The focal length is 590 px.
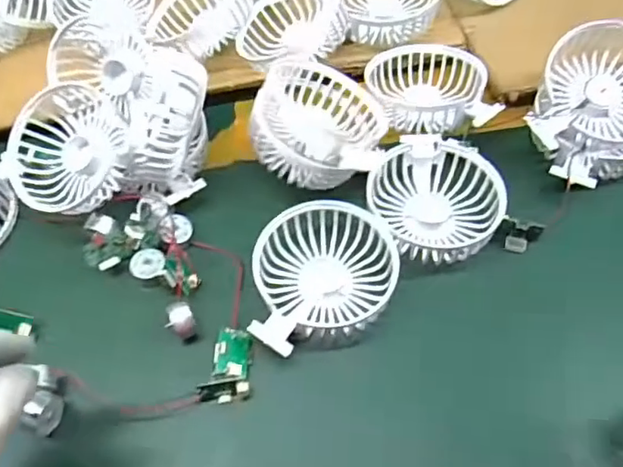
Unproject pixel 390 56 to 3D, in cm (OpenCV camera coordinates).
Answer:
(6.3, -14.2, 47.3)

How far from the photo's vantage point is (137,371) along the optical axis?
381 mm

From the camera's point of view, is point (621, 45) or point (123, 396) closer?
point (123, 396)

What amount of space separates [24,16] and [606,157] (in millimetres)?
476

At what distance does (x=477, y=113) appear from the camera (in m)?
0.426

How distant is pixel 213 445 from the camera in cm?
38.7

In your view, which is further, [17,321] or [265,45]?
[265,45]

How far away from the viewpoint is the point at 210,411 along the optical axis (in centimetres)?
39.3

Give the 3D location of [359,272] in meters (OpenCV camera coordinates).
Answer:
(0.031, 0.025, 0.392)

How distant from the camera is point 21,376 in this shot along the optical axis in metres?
0.245

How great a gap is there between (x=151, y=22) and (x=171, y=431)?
1.071 feet

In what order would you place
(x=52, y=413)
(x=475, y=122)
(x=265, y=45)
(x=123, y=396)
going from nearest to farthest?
(x=52, y=413), (x=123, y=396), (x=475, y=122), (x=265, y=45)

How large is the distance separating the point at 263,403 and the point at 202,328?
0.216 feet

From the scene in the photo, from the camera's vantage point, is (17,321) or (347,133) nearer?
(17,321)

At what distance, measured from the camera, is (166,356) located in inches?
15.29

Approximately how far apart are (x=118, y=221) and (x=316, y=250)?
0.139m

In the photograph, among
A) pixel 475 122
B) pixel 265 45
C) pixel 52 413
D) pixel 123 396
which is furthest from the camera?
pixel 265 45

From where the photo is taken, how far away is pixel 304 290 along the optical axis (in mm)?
384

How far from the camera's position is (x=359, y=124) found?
1.444ft

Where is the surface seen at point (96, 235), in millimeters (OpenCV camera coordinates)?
(-148, 1, 398)

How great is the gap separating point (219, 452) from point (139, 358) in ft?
0.264

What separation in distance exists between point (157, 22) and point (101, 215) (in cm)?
18.7

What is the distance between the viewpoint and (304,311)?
0.375 m
